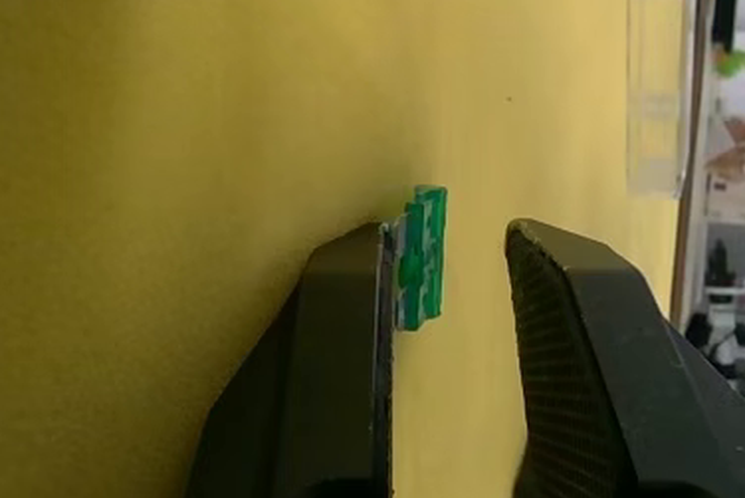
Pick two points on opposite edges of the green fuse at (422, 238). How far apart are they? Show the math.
True size ≈ 1.9 cm
Opposite edges: (419, 328), (424, 188)
Size in the image = √((424 - 419)² + (328 - 188)²) = 140 px
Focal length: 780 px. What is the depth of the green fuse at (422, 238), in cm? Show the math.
Distance from the camera = focal length · true size / size in the image = 780 · 1.9 / 140 = 10.6 cm
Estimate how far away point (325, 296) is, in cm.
7.9
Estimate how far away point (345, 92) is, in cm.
9.3
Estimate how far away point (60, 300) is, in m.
0.06
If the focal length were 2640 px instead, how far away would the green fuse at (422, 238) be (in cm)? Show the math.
Distance from the camera = focal length · true size / size in the image = 2640 · 1.9 / 140 = 35.8 cm
